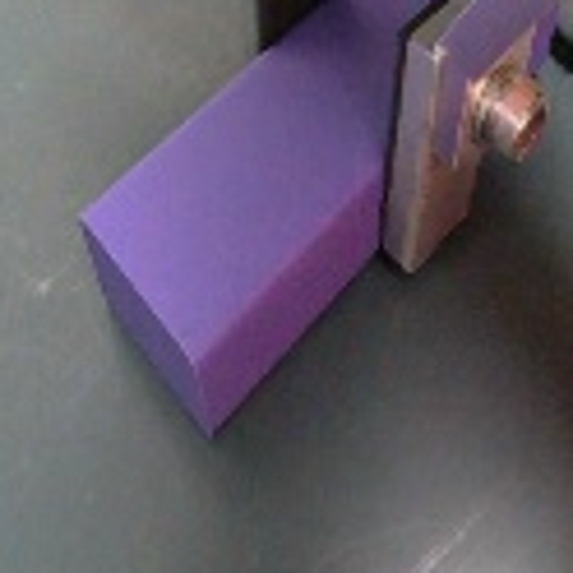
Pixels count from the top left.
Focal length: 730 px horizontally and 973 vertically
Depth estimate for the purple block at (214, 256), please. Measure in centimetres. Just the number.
12.1
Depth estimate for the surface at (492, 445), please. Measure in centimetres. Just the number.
12.7
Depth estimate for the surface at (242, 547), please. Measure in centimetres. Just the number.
12.0
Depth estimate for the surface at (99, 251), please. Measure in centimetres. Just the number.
12.6
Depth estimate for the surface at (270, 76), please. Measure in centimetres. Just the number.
13.7
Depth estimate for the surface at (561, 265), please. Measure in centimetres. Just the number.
14.3
